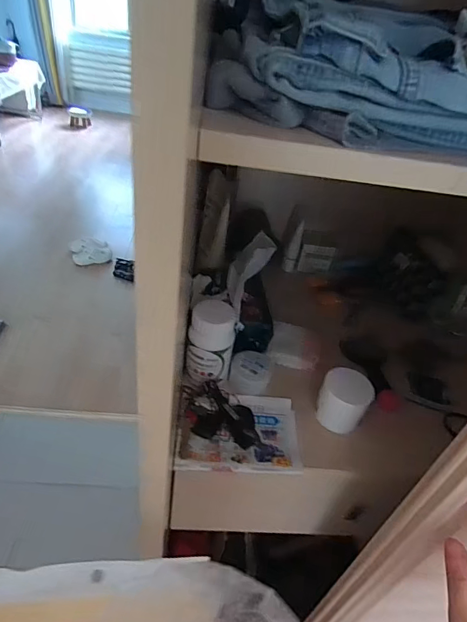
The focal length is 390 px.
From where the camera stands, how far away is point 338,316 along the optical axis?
67.5 centimetres

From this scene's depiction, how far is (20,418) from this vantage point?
1454 mm

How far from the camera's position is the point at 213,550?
0.97 m

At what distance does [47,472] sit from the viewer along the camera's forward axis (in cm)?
148.1

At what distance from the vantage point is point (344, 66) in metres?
0.24

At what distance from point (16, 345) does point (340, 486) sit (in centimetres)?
199.5

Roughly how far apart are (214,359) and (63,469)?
131.8 cm

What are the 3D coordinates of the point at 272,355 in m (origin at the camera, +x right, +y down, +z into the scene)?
(0.057, 0.064, 0.569)

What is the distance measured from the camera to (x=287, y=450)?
463 mm

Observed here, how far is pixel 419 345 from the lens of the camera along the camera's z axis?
618mm

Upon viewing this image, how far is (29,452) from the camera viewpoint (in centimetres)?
145.8

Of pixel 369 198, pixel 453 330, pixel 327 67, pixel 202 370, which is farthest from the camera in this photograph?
pixel 369 198

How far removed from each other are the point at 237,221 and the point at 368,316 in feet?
1.01

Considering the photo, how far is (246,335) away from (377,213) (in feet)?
1.79

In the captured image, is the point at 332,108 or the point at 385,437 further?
the point at 385,437

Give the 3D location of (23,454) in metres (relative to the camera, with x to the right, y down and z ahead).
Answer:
(-0.771, 0.529, 1.448)

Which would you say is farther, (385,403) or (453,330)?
(453,330)

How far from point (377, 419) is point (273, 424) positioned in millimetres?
152

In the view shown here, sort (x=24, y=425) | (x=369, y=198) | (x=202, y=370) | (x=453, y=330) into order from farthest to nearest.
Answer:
(x=24, y=425) > (x=369, y=198) > (x=453, y=330) > (x=202, y=370)

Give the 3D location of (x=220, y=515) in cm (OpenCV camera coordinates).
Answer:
(-1.9, 28.7, 55.4)

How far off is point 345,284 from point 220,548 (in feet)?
2.39

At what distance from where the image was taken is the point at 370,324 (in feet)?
2.17

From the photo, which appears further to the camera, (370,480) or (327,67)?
(370,480)
